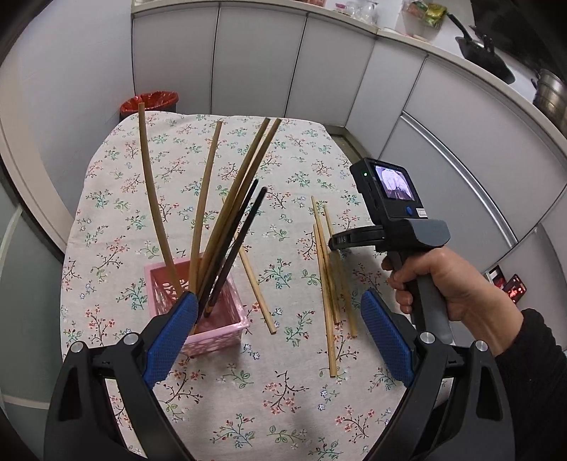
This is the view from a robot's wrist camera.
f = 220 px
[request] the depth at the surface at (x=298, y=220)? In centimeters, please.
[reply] approx. 36.6 centimeters
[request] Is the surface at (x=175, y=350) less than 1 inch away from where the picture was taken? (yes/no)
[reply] no
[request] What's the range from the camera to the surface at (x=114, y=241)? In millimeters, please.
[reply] approx. 274 millimeters
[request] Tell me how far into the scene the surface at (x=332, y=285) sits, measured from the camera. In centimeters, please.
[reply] approx. 29.9 centimeters
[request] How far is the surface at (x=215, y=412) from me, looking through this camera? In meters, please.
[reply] approx. 0.175 meters
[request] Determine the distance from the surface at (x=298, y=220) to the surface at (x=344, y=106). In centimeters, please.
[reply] approx. 108.0 centimeters
